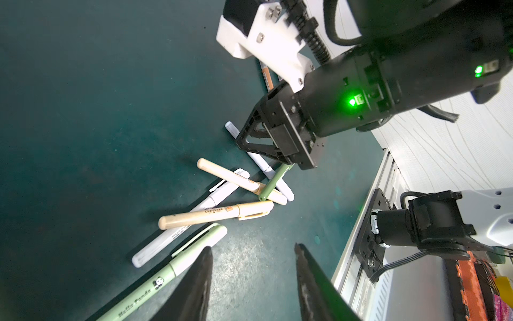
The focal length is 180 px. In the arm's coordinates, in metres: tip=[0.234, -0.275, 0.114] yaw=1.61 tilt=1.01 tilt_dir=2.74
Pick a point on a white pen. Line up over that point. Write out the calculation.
White pen: at (231, 129)
Spot straight below the gripper: (190, 249)
Offset right in the picture ≈ 0.035 m
Offset up in the picture ≈ 0.133 m
Picture right, in the arm's axes = (cos(yaw), sin(yaw)) = (cos(1.61), sin(1.61)) = (-0.039, 0.999)
Picture up, in the arm's axes = (-sin(yaw), cos(yaw)) = (-0.999, -0.039)
Move = offset right × picture right + offset up × picture up = 0.035 × (-0.039, 0.999) + 0.133 × (-0.999, -0.039) = (-0.134, 0.030) m
Target = tip + move = (0.234, -0.275) + (-0.134, 0.030) = (0.100, -0.245) m
Length of the move = √((-0.134)² + 0.030²) = 0.137 m
Already lined up (within 0.02 m)? 0.137 ≥ 0.02, so no
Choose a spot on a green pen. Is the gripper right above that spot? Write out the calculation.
Green pen: at (155, 283)
Spot straight below the gripper: (190, 249)
Offset right in the picture ≈ -0.027 m
Offset up in the picture ≈ -0.022 m
Picture right, in the arm's axes = (cos(yaw), sin(yaw)) = (cos(1.61), sin(1.61)) = (-0.039, 0.999)
Picture up, in the arm's axes = (-sin(yaw), cos(yaw)) = (-0.999, -0.039)
Move = offset right × picture right + offset up × picture up = -0.027 × (-0.039, 0.999) + (-0.022) × (-0.999, -0.039) = (0.023, -0.026) m
Target = tip + move = (0.234, -0.275) + (0.023, -0.026) = (0.257, -0.301) m
Length of the move = √(0.023² + (-0.026)²) = 0.035 m
Lined up (within 0.02 m)? 0.035 ≥ 0.02, so no
